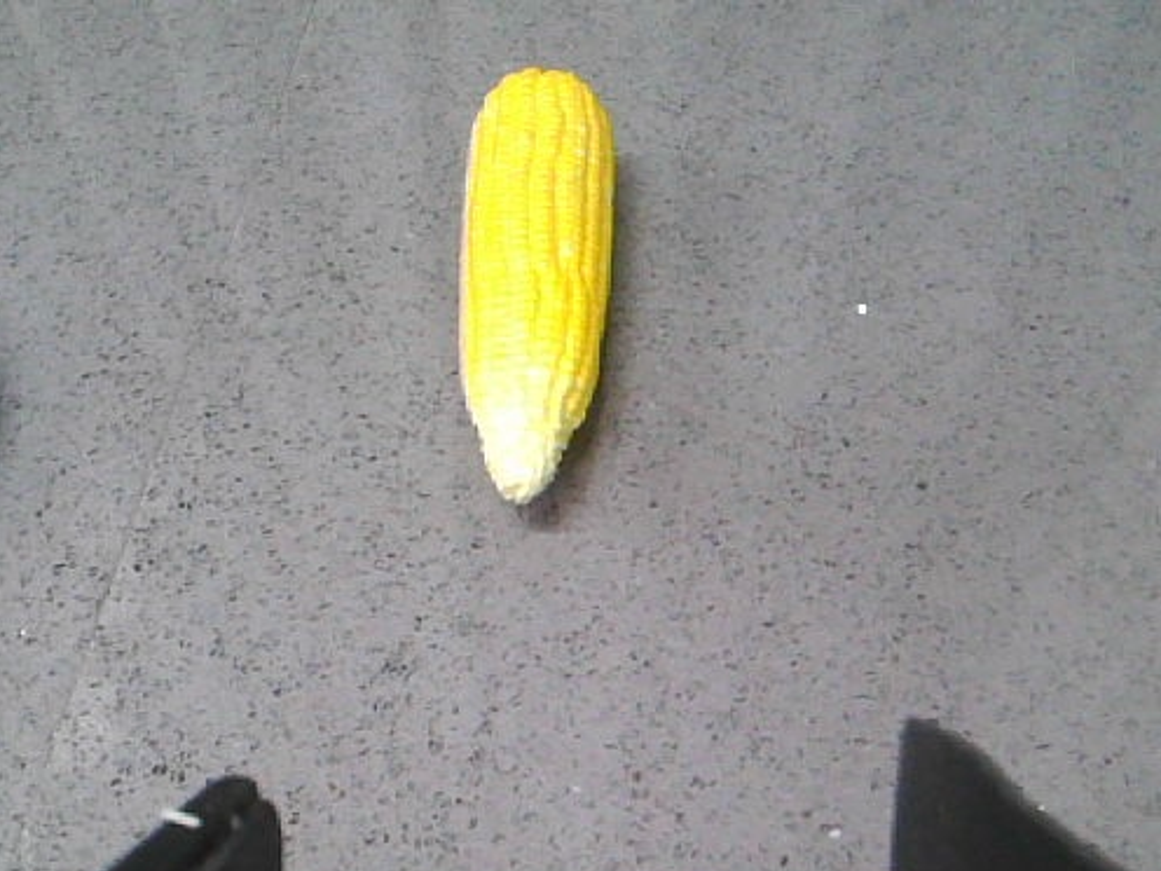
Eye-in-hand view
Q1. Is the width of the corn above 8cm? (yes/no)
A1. No.

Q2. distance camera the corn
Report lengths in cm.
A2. 37.6

